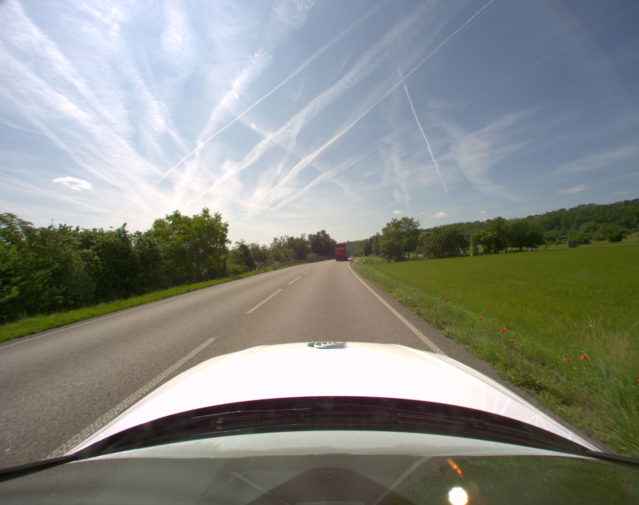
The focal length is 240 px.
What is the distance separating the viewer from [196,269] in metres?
18.0

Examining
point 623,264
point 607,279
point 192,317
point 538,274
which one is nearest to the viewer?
point 192,317

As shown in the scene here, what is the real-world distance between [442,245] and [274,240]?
149ft

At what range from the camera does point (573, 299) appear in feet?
33.4

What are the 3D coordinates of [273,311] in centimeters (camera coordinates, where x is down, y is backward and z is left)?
(161, -652, 139)

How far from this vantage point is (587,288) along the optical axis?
12.1m

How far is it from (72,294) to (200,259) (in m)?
9.82

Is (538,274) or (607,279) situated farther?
(538,274)

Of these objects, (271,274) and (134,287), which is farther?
(271,274)

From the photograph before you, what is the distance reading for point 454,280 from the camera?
18.3 meters

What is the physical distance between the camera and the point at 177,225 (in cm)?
1737

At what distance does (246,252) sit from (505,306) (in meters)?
24.3

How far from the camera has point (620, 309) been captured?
333 inches

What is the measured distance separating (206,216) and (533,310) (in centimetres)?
1996

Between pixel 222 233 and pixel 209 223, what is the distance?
1.30 meters

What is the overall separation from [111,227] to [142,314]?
7991mm

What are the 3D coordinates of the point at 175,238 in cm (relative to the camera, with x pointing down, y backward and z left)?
(-87, -1631, 1010)

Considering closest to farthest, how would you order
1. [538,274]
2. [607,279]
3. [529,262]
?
[607,279], [538,274], [529,262]

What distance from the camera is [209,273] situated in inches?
764

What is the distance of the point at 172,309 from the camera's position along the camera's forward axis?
23.2 feet

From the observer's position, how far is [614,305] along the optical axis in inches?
349

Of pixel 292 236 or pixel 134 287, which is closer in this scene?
pixel 134 287

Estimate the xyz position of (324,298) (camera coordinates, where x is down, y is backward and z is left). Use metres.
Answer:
(1.56, -7.96, -0.02)
